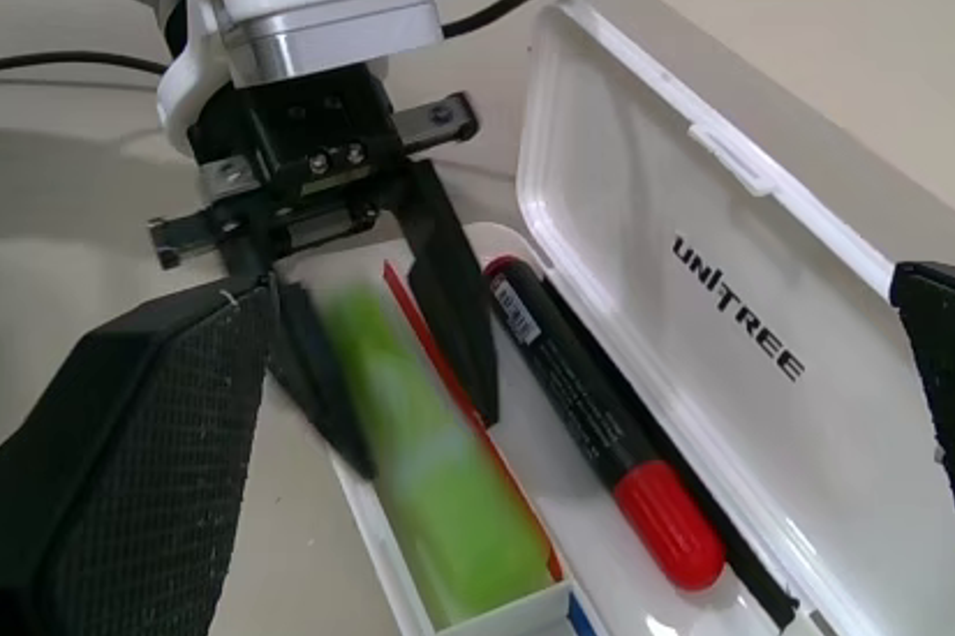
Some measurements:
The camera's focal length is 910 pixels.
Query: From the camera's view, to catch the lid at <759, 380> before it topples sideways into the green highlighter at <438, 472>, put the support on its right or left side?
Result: Left
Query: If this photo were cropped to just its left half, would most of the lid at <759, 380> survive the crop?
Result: No
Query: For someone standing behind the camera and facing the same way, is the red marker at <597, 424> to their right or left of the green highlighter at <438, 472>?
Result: Right
